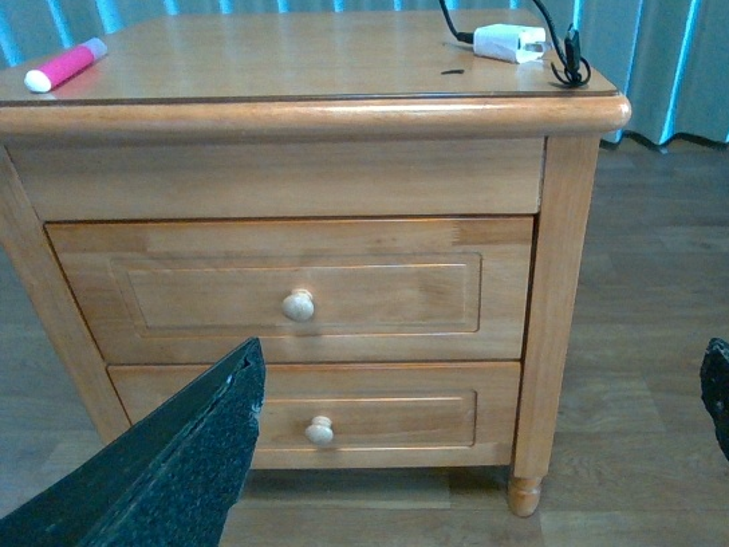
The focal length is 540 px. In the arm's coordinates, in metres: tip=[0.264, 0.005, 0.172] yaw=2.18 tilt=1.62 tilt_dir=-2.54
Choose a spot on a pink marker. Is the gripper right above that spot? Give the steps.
Pink marker: pixel (64, 63)
Where the gripper would land: below the image
Offset right in the image: about -0.286 m
Offset up in the image: about 0.340 m
Image right, in the arm's axes = (cos(yaw), sin(yaw)) = (cos(2.18), sin(2.18)) = (-0.572, 0.820)
Image up, in the arm's axes = (-sin(yaw), cos(yaw)) = (-0.820, -0.572)
Move = offset right * image right + offset up * image up = -0.286 * (-0.572, 0.820) + 0.340 * (-0.820, -0.572) = (-0.115, -0.429) m
New position = tip + move = (0.264, 0.005) + (-0.115, -0.429) = (0.149, -0.424) m
Length of the move = sqrt((-0.115)^2 + (-0.429)^2) = 0.444 m
Lined up (within 0.02 m)? 0.444 >= 0.02, so no
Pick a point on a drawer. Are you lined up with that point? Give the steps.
Drawer: pixel (296, 291)
Where the gripper would land: below the image
Offset right in the image: about -0.121 m
Offset up in the image: about 0.287 m
Image right, in the arm's axes = (cos(yaw), sin(yaw)) = (cos(2.18), sin(2.18)) = (-0.572, 0.820)
Image up, in the arm's axes = (-sin(yaw), cos(yaw)) = (-0.820, -0.572)
Move = offset right * image right + offset up * image up = -0.121 * (-0.572, 0.820) + 0.287 * (-0.820, -0.572) = (-0.166, -0.263) m
New position = tip + move = (0.264, 0.005) + (-0.166, -0.263) = (0.098, -0.258) m
Length of the move = sqrt((-0.166)^2 + (-0.263)^2) = 0.311 m
Lined up (within 0.02 m)? 0.311 >= 0.02, so no
